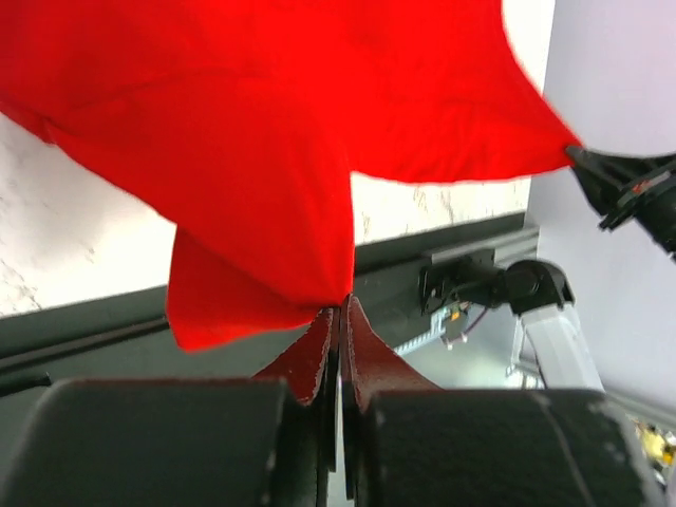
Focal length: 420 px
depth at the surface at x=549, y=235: 81 centimeters
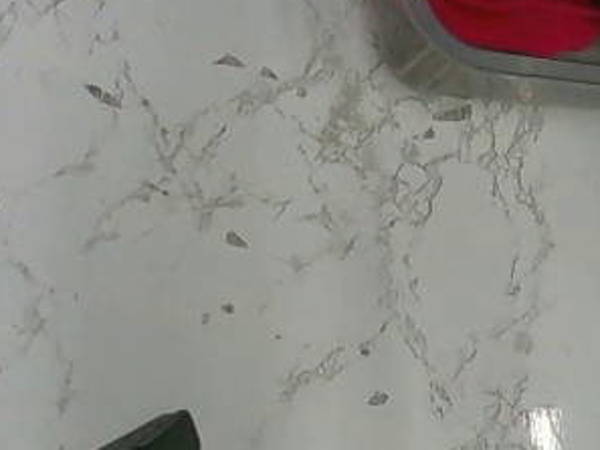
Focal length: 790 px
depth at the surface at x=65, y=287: 36 centimeters
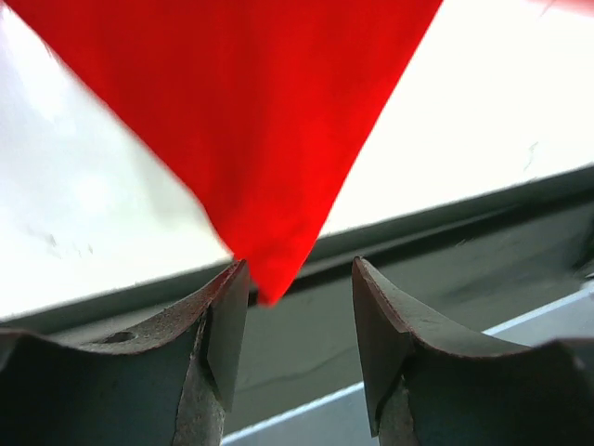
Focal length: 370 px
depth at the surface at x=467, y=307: 30 centimeters
